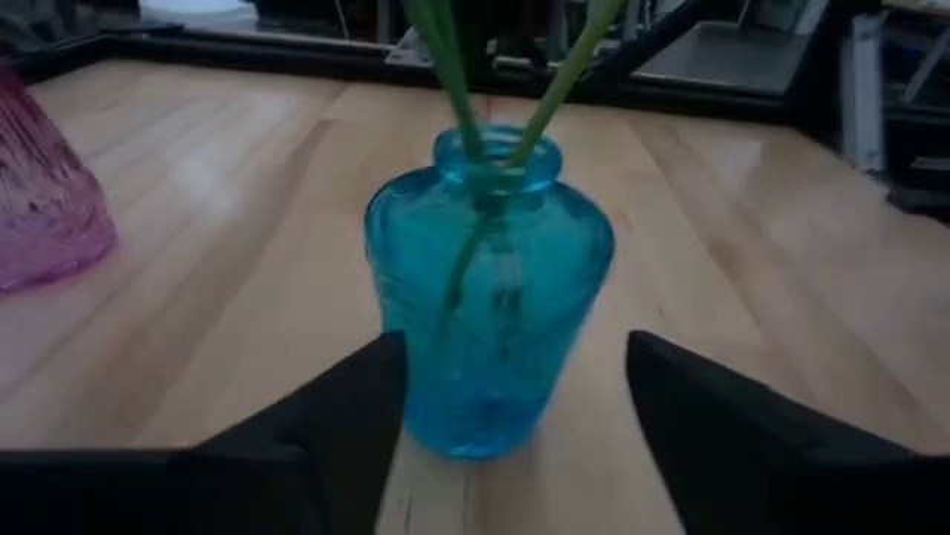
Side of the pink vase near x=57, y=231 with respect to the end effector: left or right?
Left for the pink vase near x=57, y=231.
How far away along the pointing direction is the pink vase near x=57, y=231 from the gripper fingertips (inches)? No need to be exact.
The pink vase near x=57, y=231 is 4 inches ahead.
